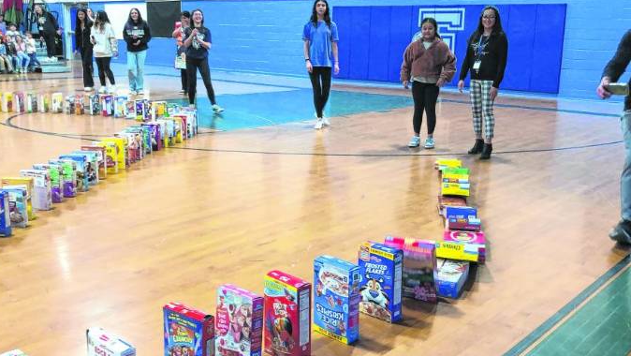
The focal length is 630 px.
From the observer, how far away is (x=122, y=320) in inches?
112

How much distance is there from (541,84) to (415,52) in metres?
6.80

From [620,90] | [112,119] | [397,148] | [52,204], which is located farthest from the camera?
[112,119]

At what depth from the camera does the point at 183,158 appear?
6.30m

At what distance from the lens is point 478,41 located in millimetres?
6392

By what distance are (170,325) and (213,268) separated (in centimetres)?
120

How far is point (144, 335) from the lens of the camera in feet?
8.93

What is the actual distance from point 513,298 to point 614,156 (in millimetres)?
4345

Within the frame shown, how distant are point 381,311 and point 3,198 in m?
2.49

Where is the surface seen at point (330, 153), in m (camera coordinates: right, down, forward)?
(0.15, -0.26, 6.77)

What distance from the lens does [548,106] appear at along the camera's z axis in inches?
450

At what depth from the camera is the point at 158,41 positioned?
1986 cm

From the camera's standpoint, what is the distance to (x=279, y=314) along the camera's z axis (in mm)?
2586

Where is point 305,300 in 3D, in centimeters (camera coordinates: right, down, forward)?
(-4, 49, 253)

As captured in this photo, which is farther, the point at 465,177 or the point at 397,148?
the point at 397,148

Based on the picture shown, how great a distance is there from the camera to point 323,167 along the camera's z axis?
608cm

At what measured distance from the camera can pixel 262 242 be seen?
394 centimetres

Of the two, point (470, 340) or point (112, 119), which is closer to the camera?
point (470, 340)

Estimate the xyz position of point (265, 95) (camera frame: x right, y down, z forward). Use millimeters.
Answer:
(-983, -1625, 12456)

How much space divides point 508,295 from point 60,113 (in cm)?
786

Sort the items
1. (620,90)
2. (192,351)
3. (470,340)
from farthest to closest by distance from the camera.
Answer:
(620,90) → (470,340) → (192,351)

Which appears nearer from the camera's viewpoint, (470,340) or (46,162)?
(470,340)

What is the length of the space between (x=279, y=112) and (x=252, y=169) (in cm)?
411
